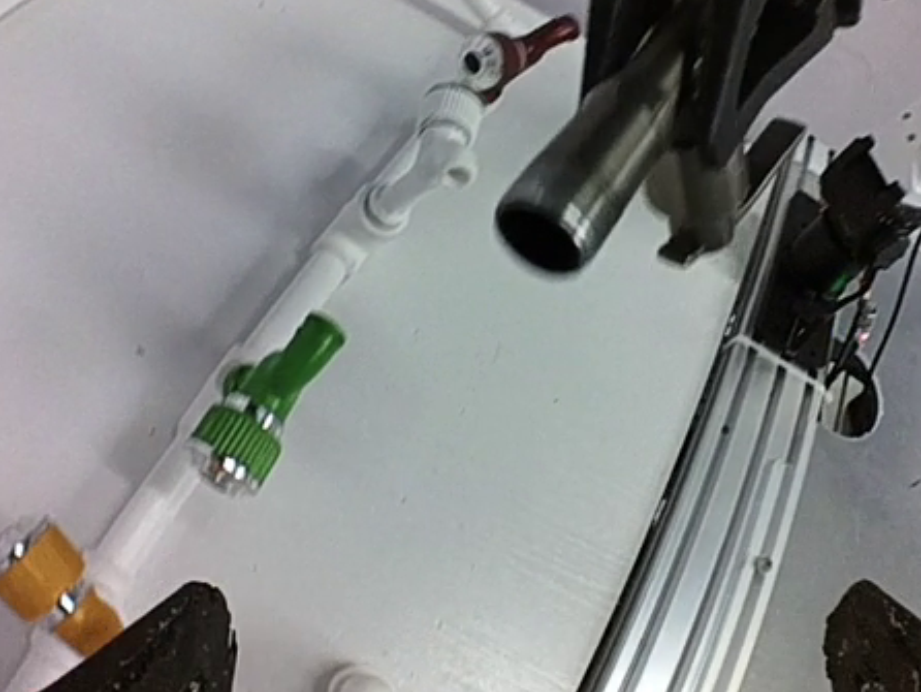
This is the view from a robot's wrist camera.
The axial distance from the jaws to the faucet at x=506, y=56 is 40 cm.
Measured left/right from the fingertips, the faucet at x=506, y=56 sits 2 cm to the left.
